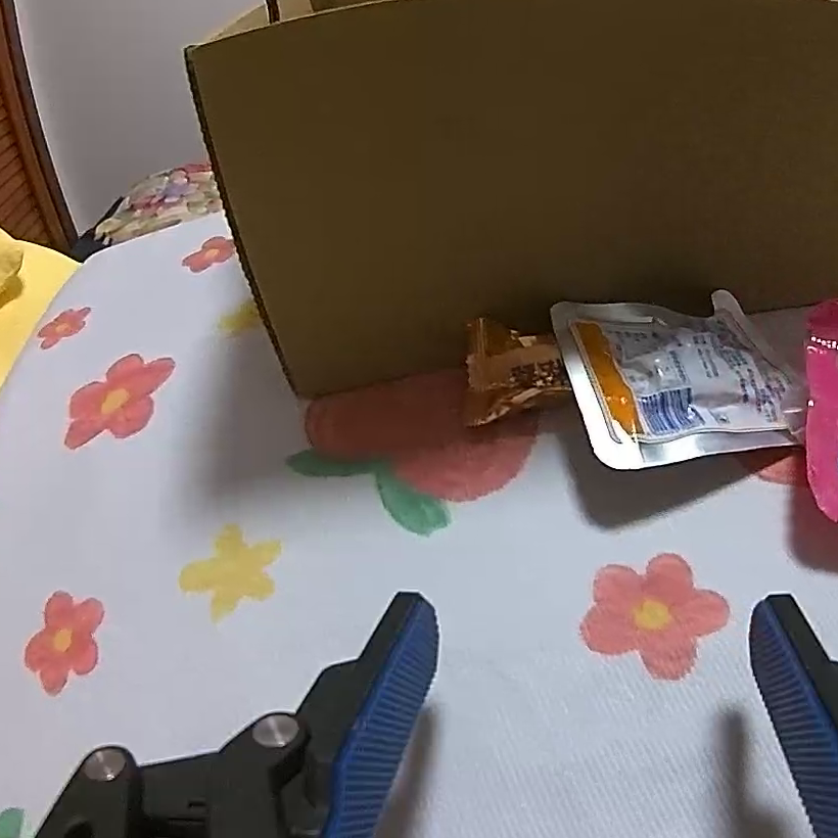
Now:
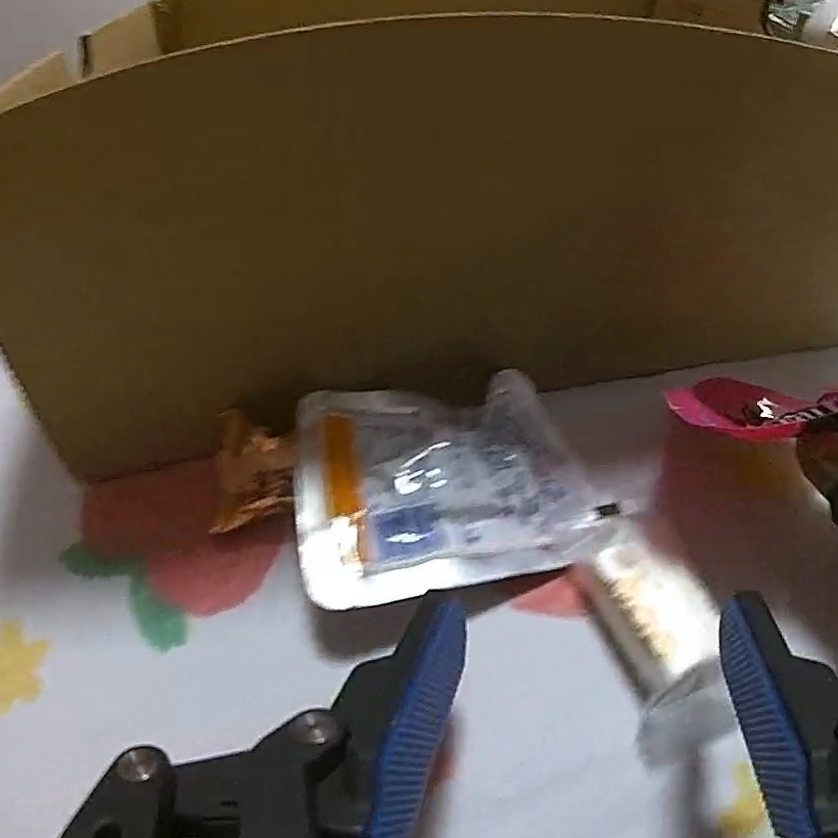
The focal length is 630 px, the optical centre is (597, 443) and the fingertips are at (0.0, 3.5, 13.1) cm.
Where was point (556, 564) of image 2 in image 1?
[791, 442]
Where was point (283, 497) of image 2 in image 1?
[545, 388]
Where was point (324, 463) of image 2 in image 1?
[585, 357]
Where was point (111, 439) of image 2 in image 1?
[347, 350]
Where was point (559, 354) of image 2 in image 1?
[749, 282]
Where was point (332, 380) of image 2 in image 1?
[571, 294]
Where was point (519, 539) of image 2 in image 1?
[757, 422]
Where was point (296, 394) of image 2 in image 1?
[545, 304]
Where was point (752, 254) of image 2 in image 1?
out of view
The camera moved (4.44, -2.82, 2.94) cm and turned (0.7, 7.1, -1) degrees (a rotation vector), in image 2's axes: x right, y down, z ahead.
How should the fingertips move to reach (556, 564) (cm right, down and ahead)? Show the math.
Same point in image 1: (791, 442)
Lens distortion: small
With the camera's turn undone = (791, 442) rotated by (-0.7, -7.1, 1) degrees = (708, 452)
Parallax in x = 708 − 556 = 152 px
Pixels from centre = 708 − 597 = 111 px
Depth = (focal length × move right − pixels from centre × move ahead) ÷ parallax = (630 × 4.44 − 111 × 2.94) ÷ 152 = (2797.2 − 326.34) ÷ 152 = 2470.86 ÷ 152 = 16.3 cm
Right of the camera = (x − centre x) × depth ÷ focal length = (556 − 597) × 16.3 ÷ 630 = -1.1 cm
Down from the camera = (y − centre y) × depth ÷ focal length = (564 − 443) × 16.3 ÷ 630 = 3.1 cm
From the fingertips = (right, down, depth) − fingertips = (-1.1, 3.1, 16.3) − (0.0, 3.5, 13.1) = (-1.1, -0.4, 3.2) cm
Would closing now pinch that exact spot? no
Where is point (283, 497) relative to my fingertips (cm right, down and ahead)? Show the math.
Same point in image 1: (545, 388)
Lens distortion: too large to triangulate
Estimated depth ≈ 15.0 cm
Right of the camera ≈ -8.2 cm
Down from the camera ≈ 1.4 cm
From the fingertips = (right, down, depth) − fingertips = (-8.2, 1.4, 15.0) − (0.0, 3.5, 13.1) = (-8.2, -2.1, 1.9) cm
Would closing now pinch that exact spot? no
